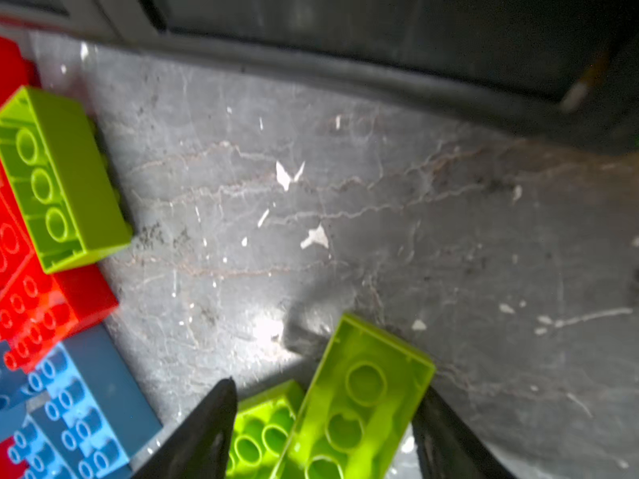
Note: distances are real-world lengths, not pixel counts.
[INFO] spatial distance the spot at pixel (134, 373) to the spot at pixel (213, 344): 6 centimeters.
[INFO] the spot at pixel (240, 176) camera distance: 11 centimeters.
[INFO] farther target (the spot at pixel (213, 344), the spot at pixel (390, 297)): The spot at pixel (213, 344).
